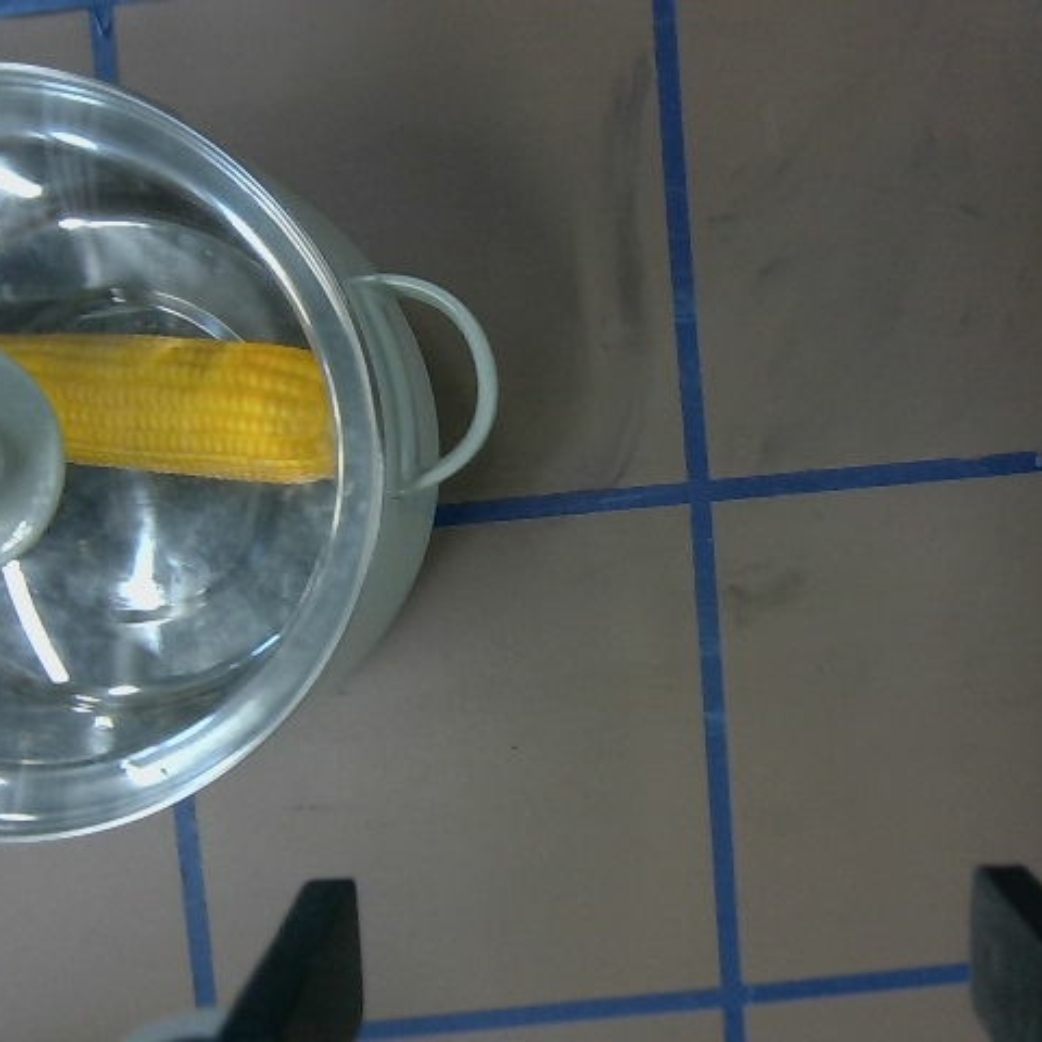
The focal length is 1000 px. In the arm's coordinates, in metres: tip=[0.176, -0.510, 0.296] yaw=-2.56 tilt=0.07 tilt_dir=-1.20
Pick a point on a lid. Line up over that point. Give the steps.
Lid: at (131, 511)
Going straight down, the gripper lands at: (602, 637)
Error right in the image ~ -0.190 m
Error up in the image ~ 0.061 m
Image right, in the arm's axes = (cos(yaw), sin(yaw)) = (cos(-2.56), sin(-2.56)) = (-0.836, -0.549)
Image up, in the arm's axes = (-sin(yaw), cos(yaw)) = (0.549, -0.836)
Move = error right * image right + error up * image up = -0.190 * (-0.836, -0.549) + 0.061 * (0.549, -0.836) = (0.192, 0.053) m
Target = tip + move = (0.176, -0.510) + (0.192, 0.053) = (0.368, -0.457) m
Length of the move = sqrt(0.192**2 + 0.053**2) = 0.199 m
Lined up before moving (within 0.02 m)? 0.199 >= 0.02, so no
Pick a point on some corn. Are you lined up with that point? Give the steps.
Corn: at (226, 411)
Going straight down, the gripper lands at: (602, 637)
Error right in the image ~ -0.131 m
Error up in the image ~ 0.096 m
Image right, in the arm's axes = (cos(yaw), sin(yaw)) = (cos(-2.56), sin(-2.56)) = (-0.836, -0.549)
Image up, in the arm's axes = (-sin(yaw), cos(yaw)) = (0.549, -0.836)
Move = error right * image right + error up * image up = -0.131 * (-0.836, -0.549) + 0.096 * (0.549, -0.836) = (0.162, -0.008) m
Target = tip + move = (0.176, -0.510) + (0.162, -0.008) = (0.338, -0.518) m
Length of the move = sqrt(0.162**2 + (-0.008)**2) = 0.162 m
Lined up (within 0.02 m)? 0.162 >= 0.02, so no
